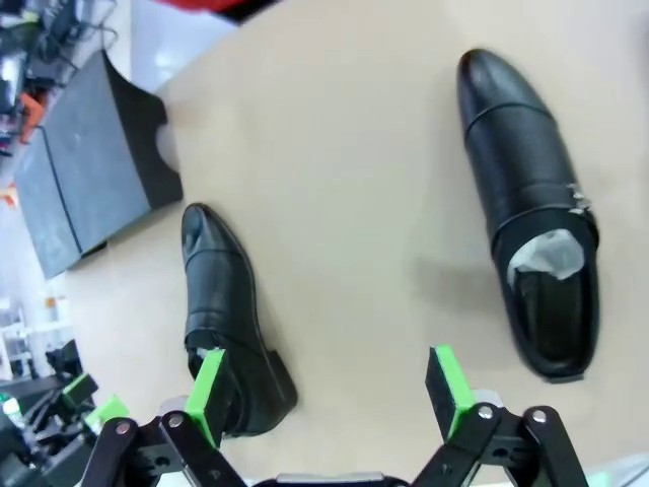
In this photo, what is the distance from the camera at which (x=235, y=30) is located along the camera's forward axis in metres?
0.417

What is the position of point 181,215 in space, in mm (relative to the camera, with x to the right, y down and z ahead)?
(-197, -48, 476)

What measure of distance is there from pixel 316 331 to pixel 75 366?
9.595 feet

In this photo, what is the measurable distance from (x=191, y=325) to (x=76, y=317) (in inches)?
19.99

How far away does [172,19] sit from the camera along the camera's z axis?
1784 millimetres

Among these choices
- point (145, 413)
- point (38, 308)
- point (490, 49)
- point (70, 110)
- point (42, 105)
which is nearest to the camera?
point (490, 49)

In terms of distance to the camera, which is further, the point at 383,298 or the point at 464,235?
the point at 383,298

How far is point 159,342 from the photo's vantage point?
1.705ft

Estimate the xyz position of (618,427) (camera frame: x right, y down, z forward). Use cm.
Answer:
(28.4, 17.1, 24.3)

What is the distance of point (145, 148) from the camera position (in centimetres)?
42.9

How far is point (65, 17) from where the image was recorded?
184.2 centimetres

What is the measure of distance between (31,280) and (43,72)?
208.6cm

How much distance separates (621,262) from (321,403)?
340mm

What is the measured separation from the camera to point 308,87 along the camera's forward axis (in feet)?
1.225

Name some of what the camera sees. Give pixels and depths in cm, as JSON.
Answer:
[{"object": "plain-toed shoe", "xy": [218, 294], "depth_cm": 37.3}]

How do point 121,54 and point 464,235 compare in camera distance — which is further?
point 121,54

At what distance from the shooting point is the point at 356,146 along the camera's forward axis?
1.161 ft

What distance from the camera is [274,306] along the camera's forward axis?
412mm
